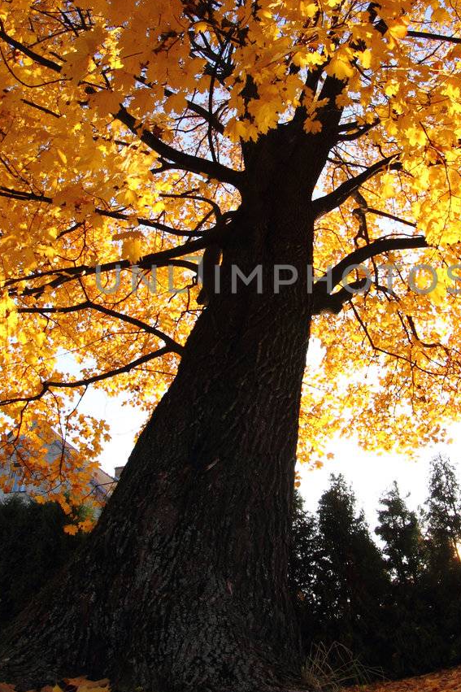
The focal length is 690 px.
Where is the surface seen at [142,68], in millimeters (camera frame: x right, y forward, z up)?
(-372, 2846, 1179)

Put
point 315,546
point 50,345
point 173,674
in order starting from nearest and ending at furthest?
point 173,674, point 50,345, point 315,546

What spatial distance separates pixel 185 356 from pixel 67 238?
9.29ft

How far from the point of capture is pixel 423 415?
9467 mm

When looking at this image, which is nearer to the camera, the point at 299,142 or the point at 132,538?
the point at 132,538

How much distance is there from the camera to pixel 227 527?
3.95m

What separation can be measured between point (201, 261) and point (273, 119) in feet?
9.66

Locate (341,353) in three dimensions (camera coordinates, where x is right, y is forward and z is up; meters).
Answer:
(1.59, 9.77, -0.09)

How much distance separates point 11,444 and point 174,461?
3787mm

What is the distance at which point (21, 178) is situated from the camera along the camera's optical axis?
4491 mm

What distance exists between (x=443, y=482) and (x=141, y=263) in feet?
35.0

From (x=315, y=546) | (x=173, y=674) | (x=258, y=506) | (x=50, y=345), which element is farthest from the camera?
(x=315, y=546)

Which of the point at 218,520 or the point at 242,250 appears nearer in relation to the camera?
the point at 218,520

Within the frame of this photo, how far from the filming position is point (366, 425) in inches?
395

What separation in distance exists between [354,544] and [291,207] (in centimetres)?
914

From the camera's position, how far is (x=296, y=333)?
475 cm

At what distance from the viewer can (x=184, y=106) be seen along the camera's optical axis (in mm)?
2615

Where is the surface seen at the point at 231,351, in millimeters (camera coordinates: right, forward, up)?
(12, 4598, -28)

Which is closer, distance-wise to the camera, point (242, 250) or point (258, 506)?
point (258, 506)

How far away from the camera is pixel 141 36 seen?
2.53 m

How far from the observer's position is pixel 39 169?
3.70 m

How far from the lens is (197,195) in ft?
20.5

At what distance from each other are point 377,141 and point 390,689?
7.96m
